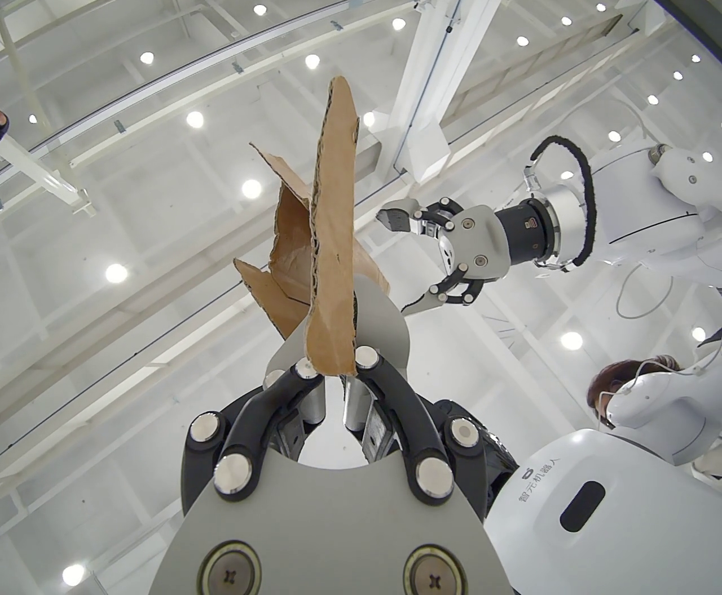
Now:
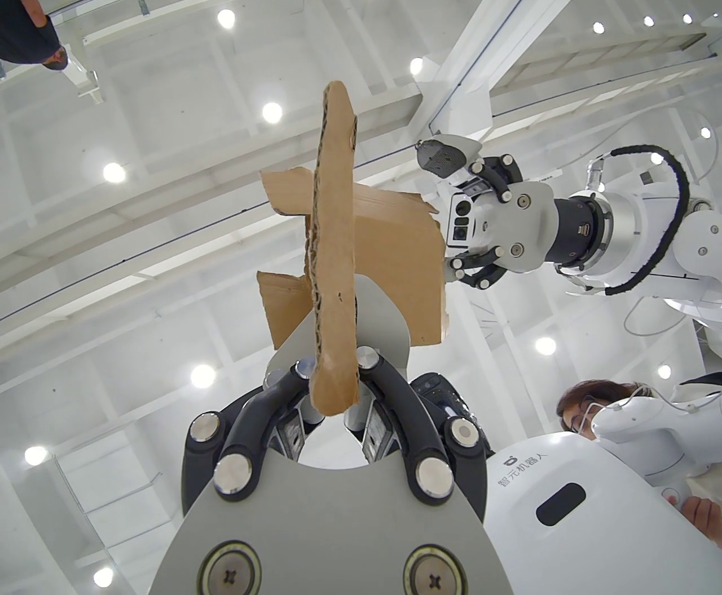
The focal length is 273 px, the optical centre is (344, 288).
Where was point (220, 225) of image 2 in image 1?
[222, 300]
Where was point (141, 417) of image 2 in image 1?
[175, 514]
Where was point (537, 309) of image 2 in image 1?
[549, 307]
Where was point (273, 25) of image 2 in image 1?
[238, 114]
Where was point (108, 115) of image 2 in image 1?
[103, 223]
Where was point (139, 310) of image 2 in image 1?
[156, 401]
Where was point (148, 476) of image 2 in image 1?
hidden
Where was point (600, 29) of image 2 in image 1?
[524, 42]
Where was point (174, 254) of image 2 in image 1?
[183, 338]
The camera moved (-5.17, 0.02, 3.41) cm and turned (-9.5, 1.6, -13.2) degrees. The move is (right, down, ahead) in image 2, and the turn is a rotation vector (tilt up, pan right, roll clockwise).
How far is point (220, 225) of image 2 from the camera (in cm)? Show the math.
Match in image 1: (222, 300)
Lens distortion: small
Corrected for the turn = (222, 300) rotated by (9.5, -1.6, 13.2) degrees = (217, 225)
Disparity in x = 217 - 220 = -3 px, too small to triangulate
Depth ~ 328.6 cm
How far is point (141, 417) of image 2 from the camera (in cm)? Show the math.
Match in image 1: (175, 514)
Lens distortion: too large to triangulate
Depth ~ 382.3 cm
